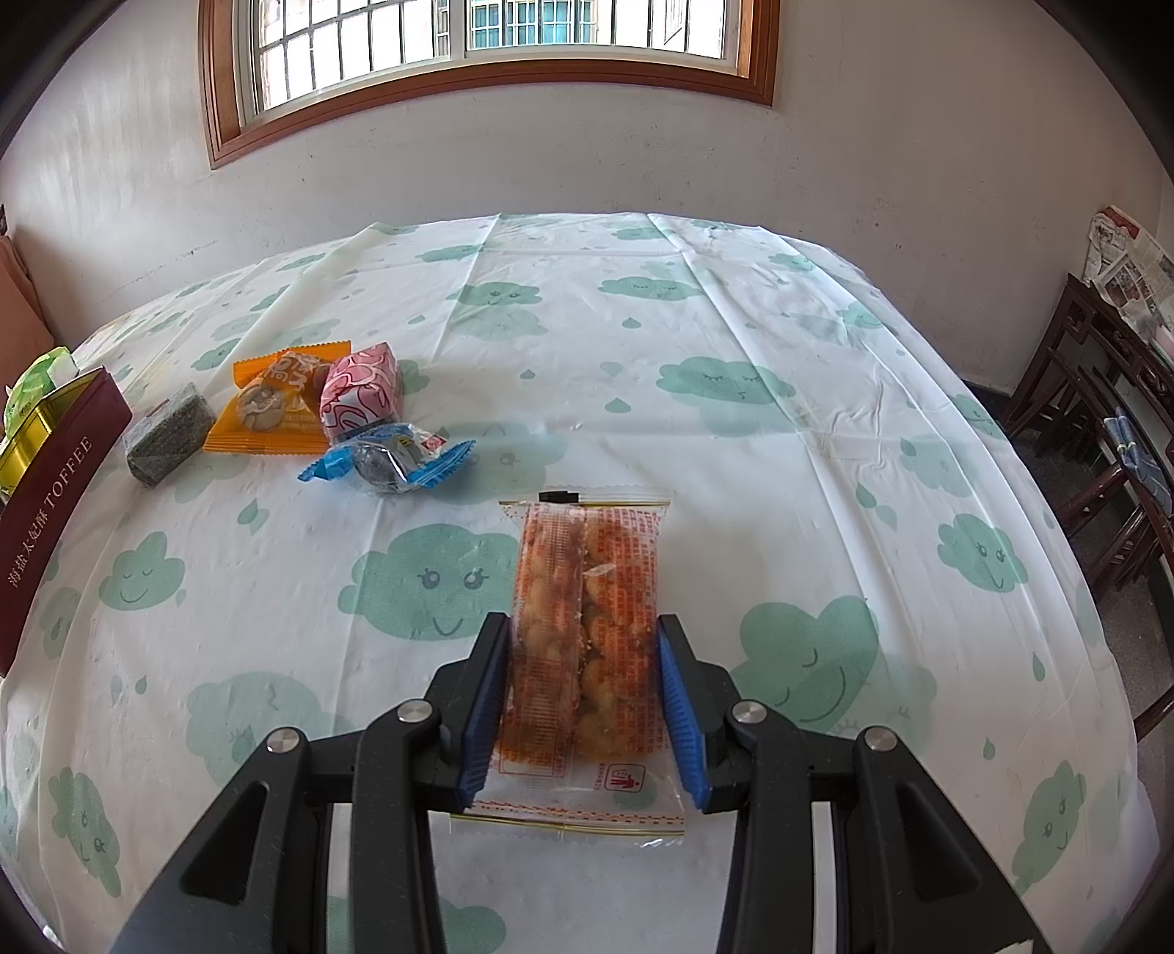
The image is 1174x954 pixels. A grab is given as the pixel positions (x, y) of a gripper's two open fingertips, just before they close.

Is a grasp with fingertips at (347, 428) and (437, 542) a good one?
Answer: No

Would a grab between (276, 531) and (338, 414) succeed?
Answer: No

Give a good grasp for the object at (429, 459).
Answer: [[296, 483], [489, 467]]

